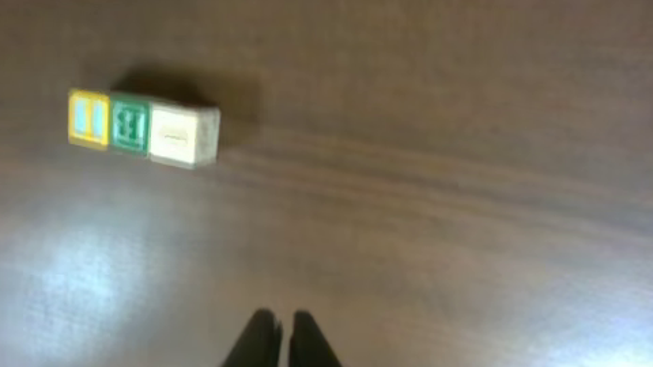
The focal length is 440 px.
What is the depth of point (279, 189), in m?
0.276
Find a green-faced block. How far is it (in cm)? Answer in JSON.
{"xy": [131, 109], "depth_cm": 26.4}
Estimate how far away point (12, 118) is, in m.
0.338
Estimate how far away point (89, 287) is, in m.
0.342
